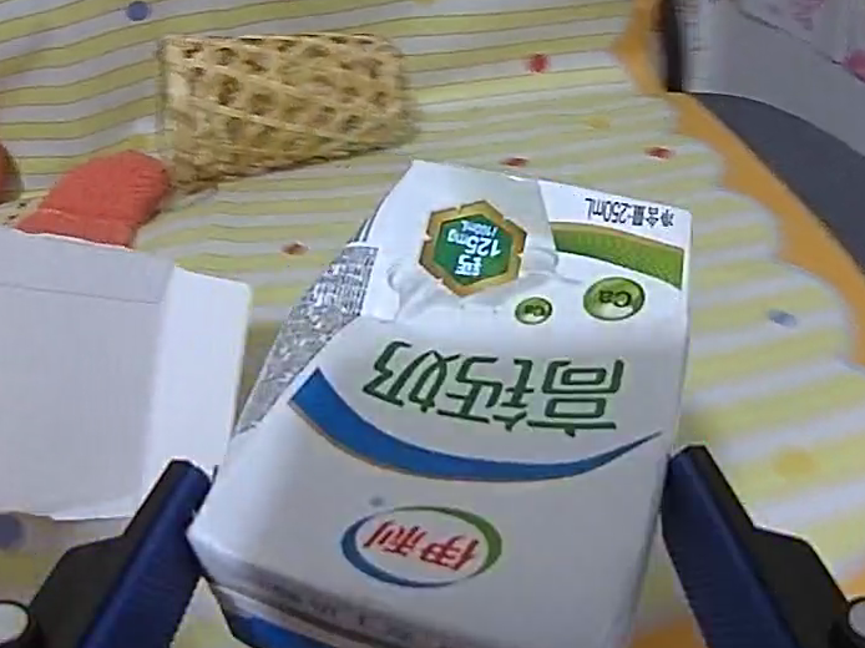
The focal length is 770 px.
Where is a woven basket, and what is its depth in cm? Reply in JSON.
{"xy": [249, 104], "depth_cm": 38.9}
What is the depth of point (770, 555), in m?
0.084
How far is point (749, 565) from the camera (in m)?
0.083
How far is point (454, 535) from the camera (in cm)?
10.0
